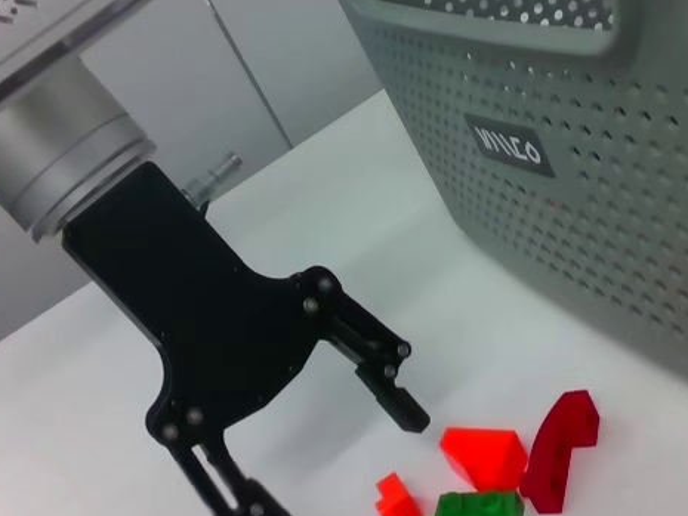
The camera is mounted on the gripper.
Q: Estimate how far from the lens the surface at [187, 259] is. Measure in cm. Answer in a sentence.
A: The surface at [187, 259] has a depth from the camera of 33.4 centimetres.
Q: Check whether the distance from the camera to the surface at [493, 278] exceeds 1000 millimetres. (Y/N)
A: N
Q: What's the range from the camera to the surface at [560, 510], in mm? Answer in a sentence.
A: The z-distance from the camera to the surface at [560, 510] is 334 millimetres.
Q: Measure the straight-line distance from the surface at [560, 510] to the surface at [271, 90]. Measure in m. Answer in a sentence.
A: The Euclidean distance from the surface at [560, 510] to the surface at [271, 90] measures 0.559 metres.
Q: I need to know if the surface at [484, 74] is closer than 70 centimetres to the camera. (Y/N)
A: Y
